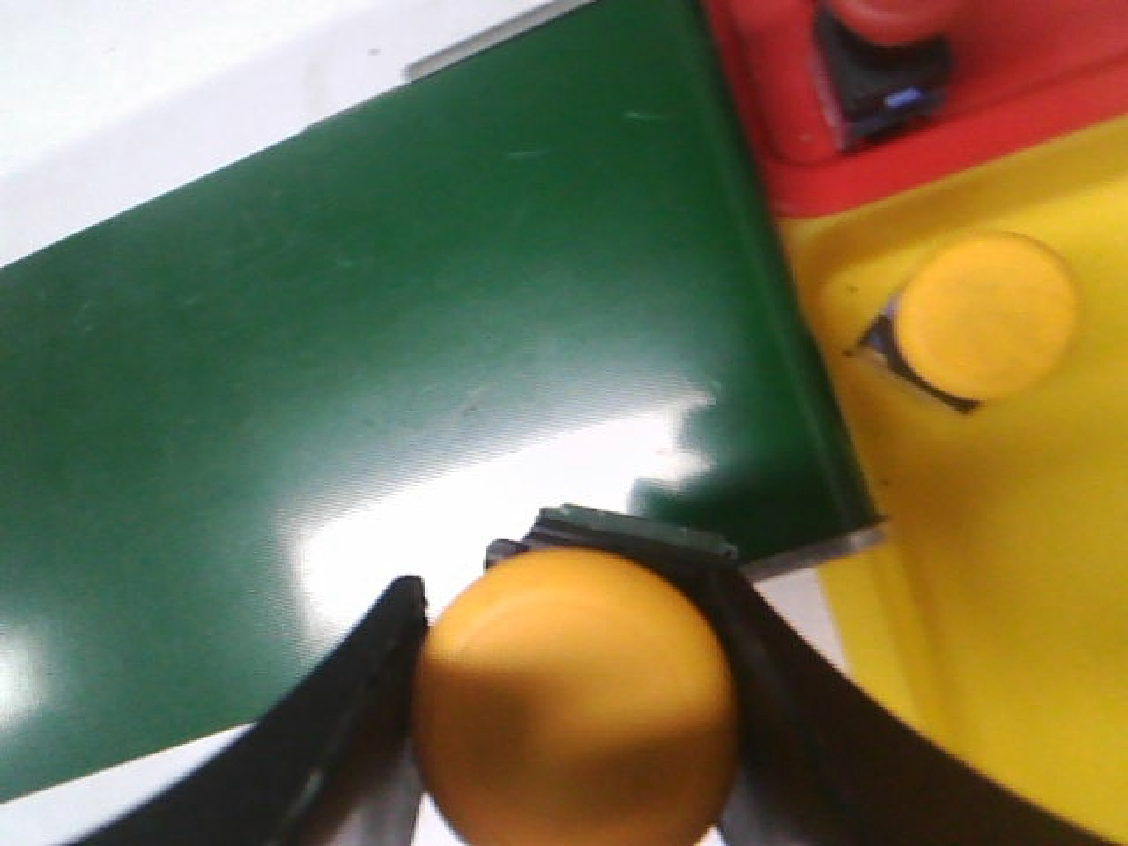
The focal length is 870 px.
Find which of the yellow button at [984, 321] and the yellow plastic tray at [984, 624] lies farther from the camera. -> The yellow plastic tray
